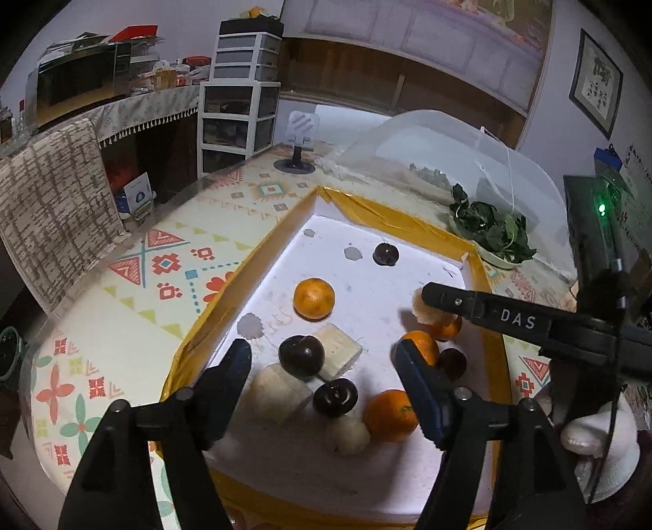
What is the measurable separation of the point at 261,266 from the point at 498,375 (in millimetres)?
233

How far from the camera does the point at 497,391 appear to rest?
15.8 centimetres

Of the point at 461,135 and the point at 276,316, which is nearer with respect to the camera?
the point at 276,316

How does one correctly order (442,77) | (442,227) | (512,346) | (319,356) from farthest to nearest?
(442,77) → (442,227) → (512,346) → (319,356)

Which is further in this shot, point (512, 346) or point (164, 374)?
point (512, 346)

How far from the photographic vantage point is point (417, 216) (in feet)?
1.35

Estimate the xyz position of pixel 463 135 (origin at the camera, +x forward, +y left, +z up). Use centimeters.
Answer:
(46.0, -33.2, 33.5)

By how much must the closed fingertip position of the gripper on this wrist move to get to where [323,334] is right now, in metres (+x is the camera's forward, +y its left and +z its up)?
(0.035, 0.000, -0.004)

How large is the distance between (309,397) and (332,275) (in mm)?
136

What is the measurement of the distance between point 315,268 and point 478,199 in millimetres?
467

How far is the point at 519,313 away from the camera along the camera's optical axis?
91mm

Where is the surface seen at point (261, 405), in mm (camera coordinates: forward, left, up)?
(133, 38, -78)

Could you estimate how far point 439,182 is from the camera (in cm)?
54.4

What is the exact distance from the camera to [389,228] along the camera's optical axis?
0.32m

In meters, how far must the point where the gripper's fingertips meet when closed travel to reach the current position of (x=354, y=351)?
0.04

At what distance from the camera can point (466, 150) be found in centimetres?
47.7

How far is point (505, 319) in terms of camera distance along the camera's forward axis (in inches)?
3.72

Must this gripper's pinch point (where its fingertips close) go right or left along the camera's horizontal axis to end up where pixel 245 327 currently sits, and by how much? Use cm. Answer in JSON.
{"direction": "left", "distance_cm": 6.3}

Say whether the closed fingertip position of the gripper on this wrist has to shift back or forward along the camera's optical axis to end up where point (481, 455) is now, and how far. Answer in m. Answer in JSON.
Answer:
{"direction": "back", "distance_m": 0.088}

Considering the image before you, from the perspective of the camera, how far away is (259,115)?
1.12 metres

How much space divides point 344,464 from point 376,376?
7.3 centimetres

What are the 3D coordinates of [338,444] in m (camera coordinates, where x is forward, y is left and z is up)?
(0.125, -0.009, -0.100)

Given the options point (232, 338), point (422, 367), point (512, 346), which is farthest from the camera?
point (512, 346)

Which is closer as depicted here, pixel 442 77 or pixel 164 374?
pixel 164 374

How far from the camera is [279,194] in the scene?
363 millimetres

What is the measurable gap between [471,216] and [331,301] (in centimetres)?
33.0

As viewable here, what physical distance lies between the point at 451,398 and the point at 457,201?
1.294ft
